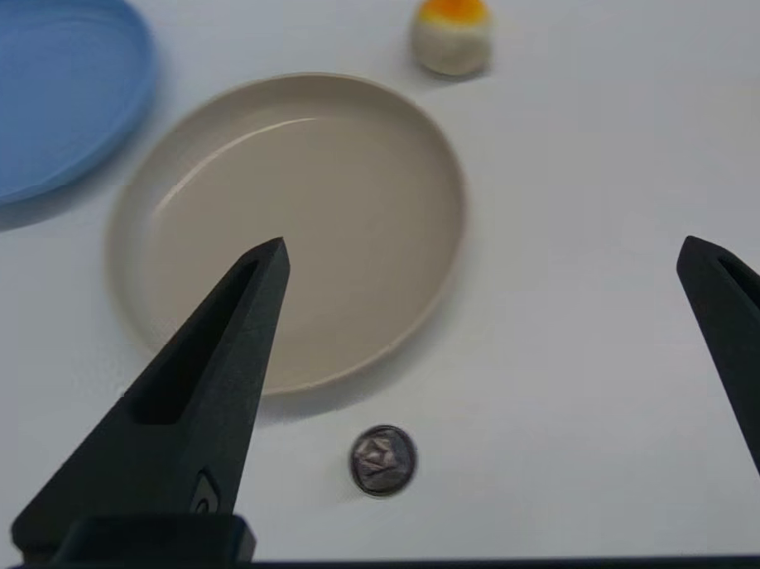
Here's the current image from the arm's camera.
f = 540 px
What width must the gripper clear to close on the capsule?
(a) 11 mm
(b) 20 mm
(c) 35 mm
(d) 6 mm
c

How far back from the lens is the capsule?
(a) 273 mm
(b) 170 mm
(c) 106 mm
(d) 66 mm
a

